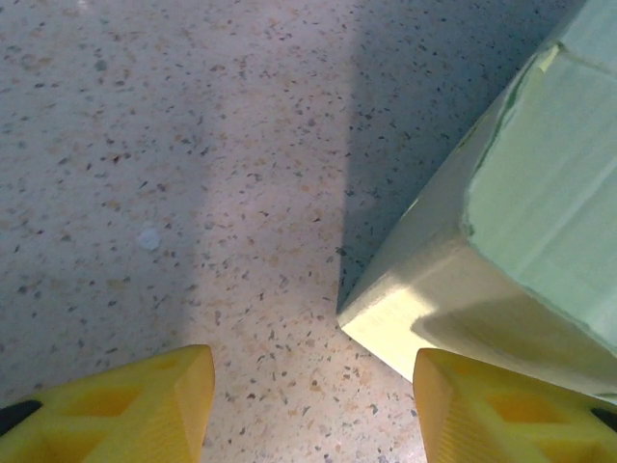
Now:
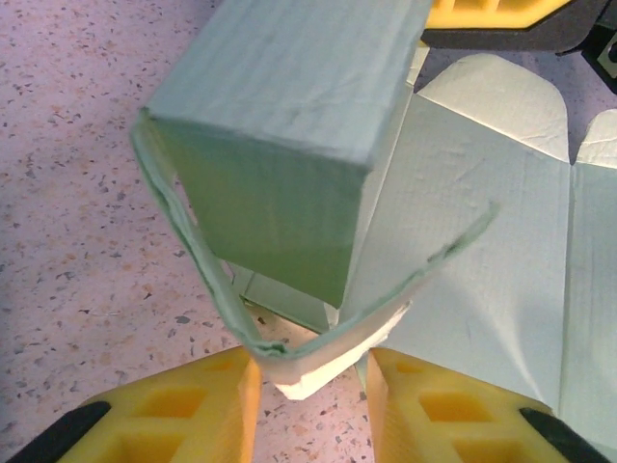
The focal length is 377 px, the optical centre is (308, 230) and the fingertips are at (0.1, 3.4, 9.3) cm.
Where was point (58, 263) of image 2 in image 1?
[251, 163]
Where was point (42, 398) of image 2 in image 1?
[220, 275]
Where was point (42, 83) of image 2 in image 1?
out of view
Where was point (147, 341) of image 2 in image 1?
[309, 259]
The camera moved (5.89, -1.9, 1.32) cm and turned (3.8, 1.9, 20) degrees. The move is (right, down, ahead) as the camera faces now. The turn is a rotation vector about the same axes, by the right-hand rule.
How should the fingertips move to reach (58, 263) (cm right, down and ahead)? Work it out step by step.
Same point in image 1: (251, 163)
Lens distortion: small
Without the rotation = (251, 163) rotated by (-3.8, -1.9, -20) degrees = (224, 213)
Shift in x = 224 − 58 = 166 px
Pixels from centre = 224 − 308 = -84 px
Depth = (focal length × move right − pixels from centre × move ahead) ÷ shift = (377 × 5.89 − (-84) × 1.32) ÷ 166 = (2220.53 − (-110.88)) ÷ 166 = 2331.41 ÷ 166 = 14.0 cm
Right of the camera = (x − centre x) × depth ÷ focal length = (58 − 308) × 14.0 ÷ 377 = -9.3 cm
Down from the camera = (y − centre y) × depth ÷ focal length = (263 − 230) × 14.0 ÷ 377 = 1.2 cm
From the fingertips = (right, down, depth) − fingertips = (-9.3, 1.2, 14.0) − (0.1, 3.4, 9.3) = (-9.4, -2.2, 4.7) cm
Is that point where the fingertips would close? no
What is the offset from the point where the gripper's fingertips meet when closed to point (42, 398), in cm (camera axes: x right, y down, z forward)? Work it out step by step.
Same point in image 1: (220, 275)
Lens distortion: small
Without the rotation = (220, 275) rotated by (-3.8, -1.9, -20) degrees = (231, 331)
Shift in x = 231 − 42 = 189 px
Pixels from centre = 231 − 308 = -77 px
Depth = (focal length × move right − pixels from centre × move ahead) ÷ shift = (377 × 5.89 − (-77) × 1.32) ÷ 189 = (2220.53 − (-101.64)) ÷ 189 = 2322.17 ÷ 189 = 12.3 cm
Right of the camera ≈ -8.8 cm
Down from the camera ≈ 5.6 cm
From the fingertips = (right, down, depth) − fingertips = (-8.8, 5.6, 12.3) − (0.1, 3.4, 9.3) = (-8.9, 2.2, 3.0) cm
Is that point where the fingertips would close? no
